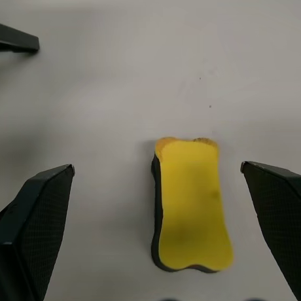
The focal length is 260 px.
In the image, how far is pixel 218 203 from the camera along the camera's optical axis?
13.8 cm

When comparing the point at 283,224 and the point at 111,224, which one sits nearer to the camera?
the point at 283,224

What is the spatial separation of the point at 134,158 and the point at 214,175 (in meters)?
0.050

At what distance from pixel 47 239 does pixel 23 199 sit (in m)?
0.014

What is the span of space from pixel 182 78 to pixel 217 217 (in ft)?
0.362

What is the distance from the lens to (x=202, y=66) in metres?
0.207

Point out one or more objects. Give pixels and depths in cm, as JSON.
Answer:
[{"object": "eraser", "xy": [190, 203], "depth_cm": 13.6}]

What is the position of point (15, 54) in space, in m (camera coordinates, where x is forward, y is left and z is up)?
(0.190, 0.104, 0.074)

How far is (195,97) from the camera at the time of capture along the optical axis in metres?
0.192

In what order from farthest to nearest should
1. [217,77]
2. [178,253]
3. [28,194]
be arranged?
[217,77] > [178,253] > [28,194]

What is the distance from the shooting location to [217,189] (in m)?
0.142

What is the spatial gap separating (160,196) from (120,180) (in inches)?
1.22

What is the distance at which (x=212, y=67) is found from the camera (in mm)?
207

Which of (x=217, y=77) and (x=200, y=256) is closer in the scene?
(x=200, y=256)

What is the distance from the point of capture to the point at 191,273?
139 millimetres

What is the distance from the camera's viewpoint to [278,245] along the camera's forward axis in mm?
84

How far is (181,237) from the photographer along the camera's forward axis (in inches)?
5.00

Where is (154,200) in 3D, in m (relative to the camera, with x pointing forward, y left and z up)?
(0.155, -0.002, -0.030)
